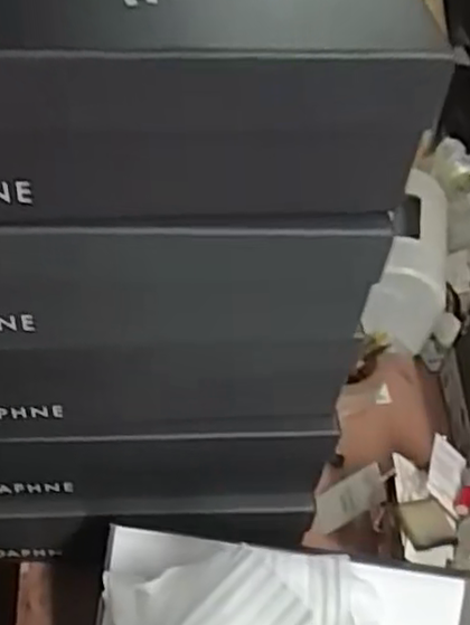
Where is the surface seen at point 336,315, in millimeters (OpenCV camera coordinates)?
(65, 4, 506)

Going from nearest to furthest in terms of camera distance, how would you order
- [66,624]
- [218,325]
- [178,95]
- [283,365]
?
[178,95], [218,325], [283,365], [66,624]

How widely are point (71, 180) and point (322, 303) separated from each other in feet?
0.576

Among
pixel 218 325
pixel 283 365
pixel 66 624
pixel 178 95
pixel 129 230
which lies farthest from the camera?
pixel 66 624

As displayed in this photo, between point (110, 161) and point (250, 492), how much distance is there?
1.111ft

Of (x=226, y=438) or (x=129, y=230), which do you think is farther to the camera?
(x=226, y=438)

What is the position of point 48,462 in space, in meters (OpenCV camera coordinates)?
(-0.146, 0.117, 0.588)

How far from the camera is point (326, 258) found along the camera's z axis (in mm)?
469

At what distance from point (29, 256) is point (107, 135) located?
0.284 ft

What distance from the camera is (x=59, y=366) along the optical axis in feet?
1.703

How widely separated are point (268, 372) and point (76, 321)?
147 mm

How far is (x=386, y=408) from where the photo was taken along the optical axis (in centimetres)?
87.0

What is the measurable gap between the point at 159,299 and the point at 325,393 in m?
0.181

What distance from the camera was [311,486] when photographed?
65.7cm

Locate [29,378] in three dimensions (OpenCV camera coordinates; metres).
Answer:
(-0.140, 0.046, 0.523)

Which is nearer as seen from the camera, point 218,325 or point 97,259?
point 97,259

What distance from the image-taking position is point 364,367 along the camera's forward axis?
0.852 meters

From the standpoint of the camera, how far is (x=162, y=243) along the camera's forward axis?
447 mm

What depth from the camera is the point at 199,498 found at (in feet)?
2.111

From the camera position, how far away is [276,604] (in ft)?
1.600

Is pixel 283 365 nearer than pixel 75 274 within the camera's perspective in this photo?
No

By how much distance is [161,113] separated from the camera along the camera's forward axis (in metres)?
0.395

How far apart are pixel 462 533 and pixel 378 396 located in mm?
223
